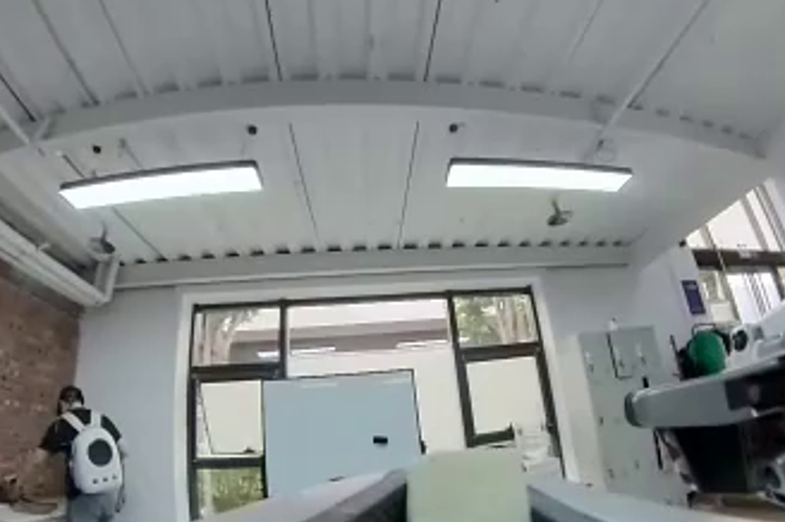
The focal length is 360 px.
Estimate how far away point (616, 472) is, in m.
2.726
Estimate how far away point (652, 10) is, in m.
1.345
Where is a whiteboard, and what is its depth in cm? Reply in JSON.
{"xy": [338, 432], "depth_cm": 259.8}
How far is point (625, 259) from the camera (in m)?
3.995
